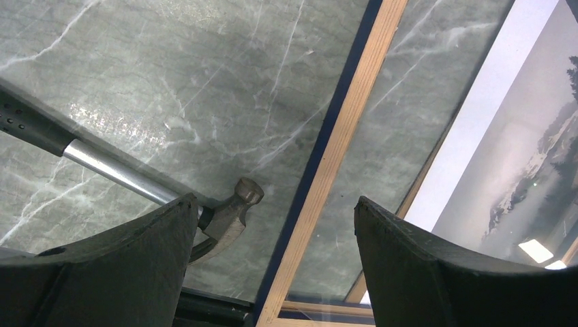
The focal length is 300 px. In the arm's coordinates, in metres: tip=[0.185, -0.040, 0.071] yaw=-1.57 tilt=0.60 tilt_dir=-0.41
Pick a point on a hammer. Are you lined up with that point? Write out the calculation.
Hammer: at (24, 122)
Where the gripper would land if lowered straight down: (255, 160)
Error right in the picture ≈ -0.125 m
Error up in the picture ≈ 0.035 m
Picture right, in the arm's axes = (cos(yaw), sin(yaw)) = (cos(-1.57), sin(-1.57)) = (0.001, -1.000)
Picture up, in the arm's axes = (-sin(yaw), cos(yaw)) = (1.000, 0.001)
Move = error right × picture right + error up × picture up = -0.125 × (0.001, -1.000) + 0.035 × (1.000, 0.001) = (0.035, 0.125) m
New position = tip + move = (0.185, -0.040) + (0.035, 0.125) = (0.220, 0.085) m
Distance to move = √(0.035² + 0.125²) = 0.130 m
Lined up (within 0.02 m)? 0.130 ≥ 0.02, so no
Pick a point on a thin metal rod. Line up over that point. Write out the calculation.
Thin metal rod: at (81, 152)
Where the gripper would land if lowered straight down: (255, 160)
Error right in the picture ≈ -0.103 m
Error up in the picture ≈ 0.016 m
Picture right, in the arm's axes = (cos(yaw), sin(yaw)) = (cos(-1.57), sin(-1.57)) = (0.001, -1.000)
Picture up, in the arm's axes = (-sin(yaw), cos(yaw)) = (1.000, 0.001)
Move = error right × picture right + error up × picture up = -0.103 × (0.001, -1.000) + 0.016 × (1.000, 0.001) = (0.016, 0.103) m
New position = tip + move = (0.185, -0.040) + (0.016, 0.103) = (0.201, 0.063) m
Distance to move = √(0.016² + 0.103²) = 0.104 m
Already lined up (within 0.02 m)? 0.104 ≥ 0.02, so no
